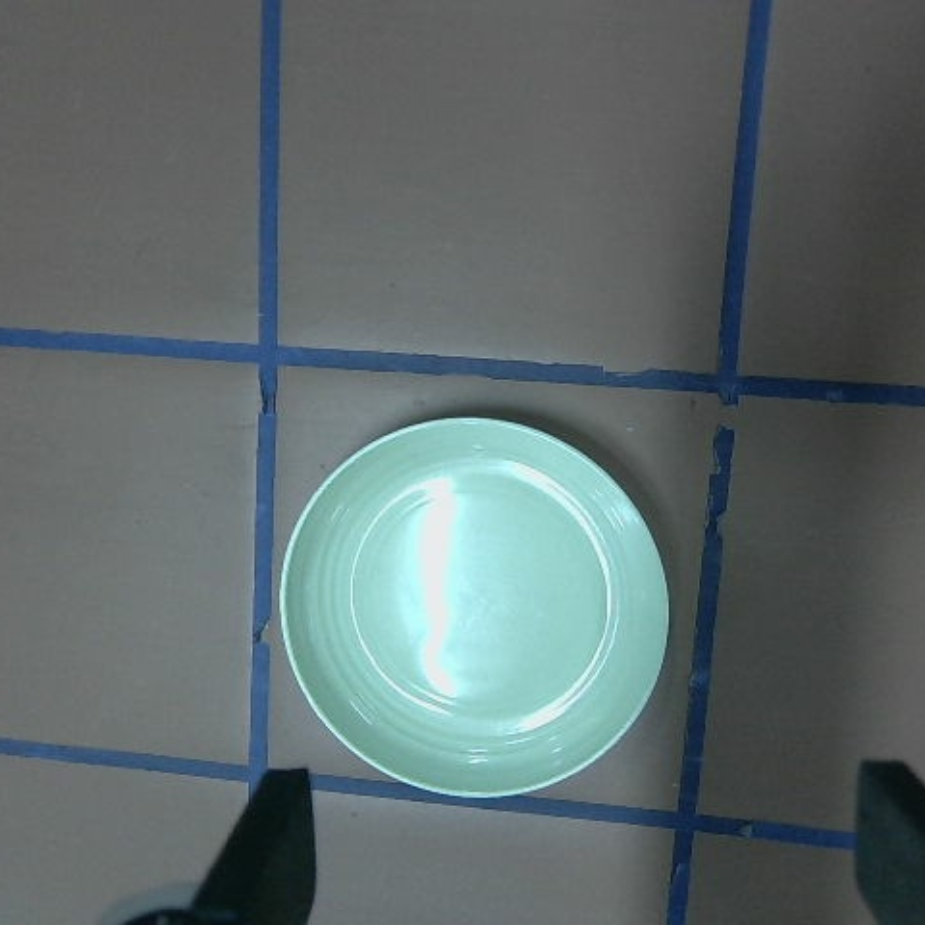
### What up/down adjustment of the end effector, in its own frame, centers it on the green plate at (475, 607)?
Go 5.4 cm down.

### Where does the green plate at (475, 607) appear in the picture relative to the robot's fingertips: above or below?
In the picture, the green plate at (475, 607) is above the robot's fingertips.

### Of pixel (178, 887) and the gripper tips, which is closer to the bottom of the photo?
Pixel (178, 887) is nearer the bottom of the photo than the gripper tips.

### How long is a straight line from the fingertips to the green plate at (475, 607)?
Around 32.6 cm, I'd say.

